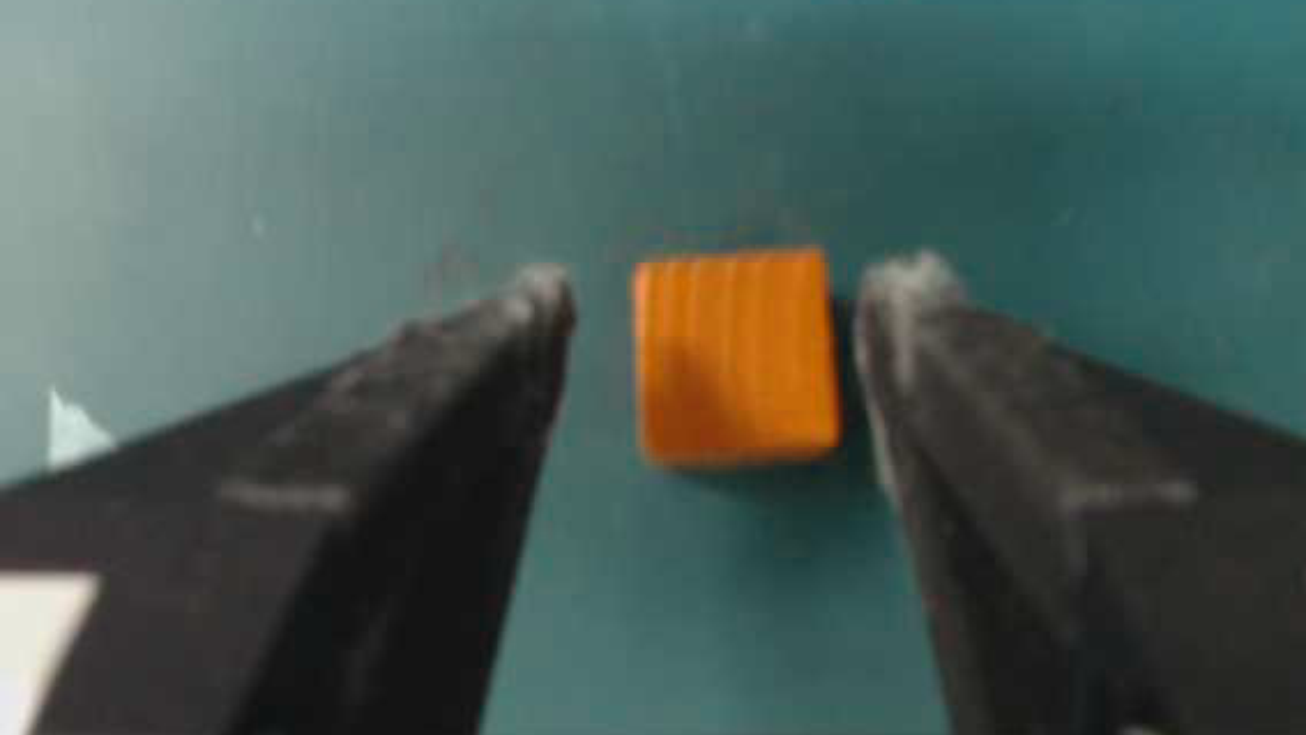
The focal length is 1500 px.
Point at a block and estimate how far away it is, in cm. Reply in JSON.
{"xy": [735, 355], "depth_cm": 18.2}
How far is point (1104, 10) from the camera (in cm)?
22.4
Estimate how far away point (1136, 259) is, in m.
0.21
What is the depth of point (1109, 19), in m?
0.22
